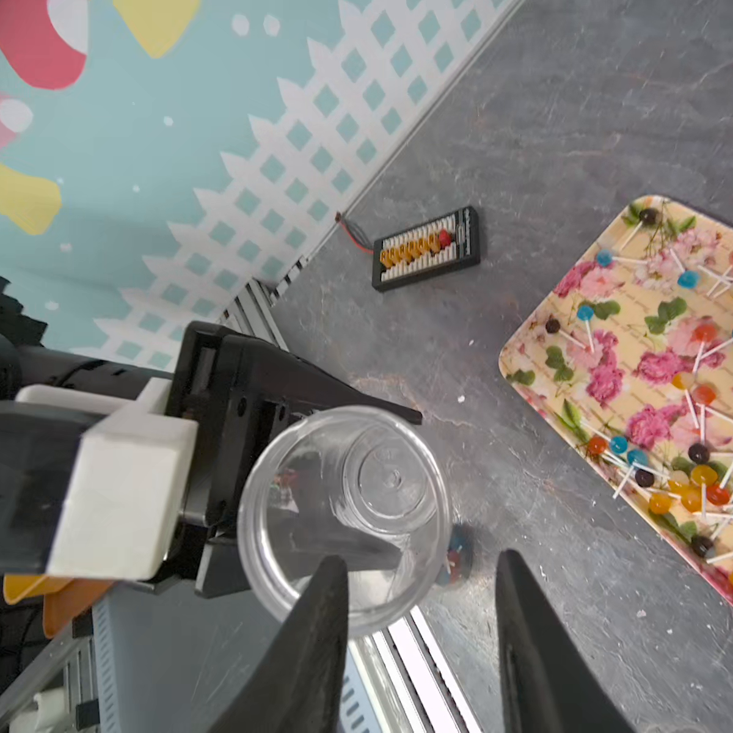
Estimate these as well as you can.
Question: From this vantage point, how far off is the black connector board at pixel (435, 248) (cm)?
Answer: 49.4

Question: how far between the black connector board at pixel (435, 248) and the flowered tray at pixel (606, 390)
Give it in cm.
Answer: 24.5

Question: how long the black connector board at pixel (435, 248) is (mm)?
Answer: 144

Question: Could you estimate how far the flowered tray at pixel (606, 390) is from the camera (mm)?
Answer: 365

